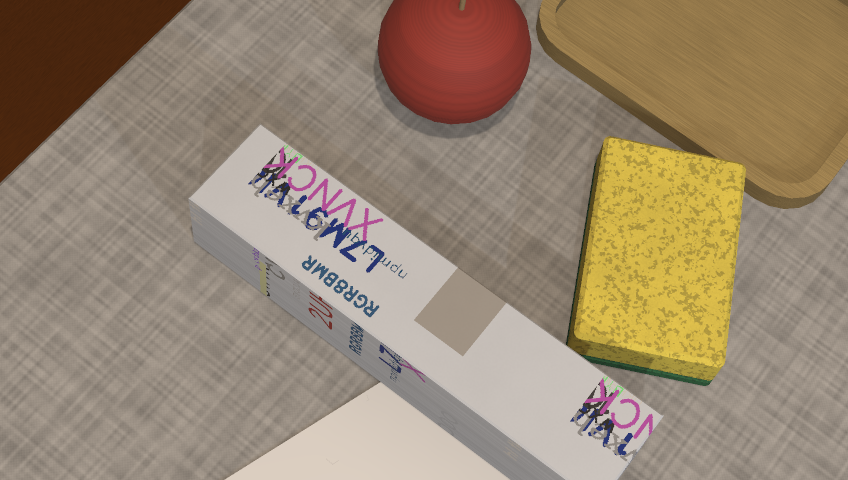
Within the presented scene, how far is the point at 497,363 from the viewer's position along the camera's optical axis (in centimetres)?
59.7

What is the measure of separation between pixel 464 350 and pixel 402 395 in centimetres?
4.5

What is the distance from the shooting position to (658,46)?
28.19 inches

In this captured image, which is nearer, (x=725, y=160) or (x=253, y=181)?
(x=253, y=181)

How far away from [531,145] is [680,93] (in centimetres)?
7.6

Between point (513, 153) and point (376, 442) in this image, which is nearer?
point (376, 442)

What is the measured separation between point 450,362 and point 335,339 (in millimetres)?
60

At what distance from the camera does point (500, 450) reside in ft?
1.98

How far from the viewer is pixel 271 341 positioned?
2.101 feet

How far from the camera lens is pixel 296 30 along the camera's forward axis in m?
0.71

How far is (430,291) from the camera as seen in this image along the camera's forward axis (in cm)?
60.8

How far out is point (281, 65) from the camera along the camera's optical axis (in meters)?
0.70

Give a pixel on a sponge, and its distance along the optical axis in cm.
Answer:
(658, 261), 64.2 cm

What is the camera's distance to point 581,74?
0.70 m

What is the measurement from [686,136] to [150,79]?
0.24 m

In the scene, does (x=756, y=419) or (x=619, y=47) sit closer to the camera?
(x=756, y=419)

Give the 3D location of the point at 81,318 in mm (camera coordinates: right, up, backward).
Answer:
(-145, -33, -638)

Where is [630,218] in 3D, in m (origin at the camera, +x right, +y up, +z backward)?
(0.089, 0.009, -0.650)
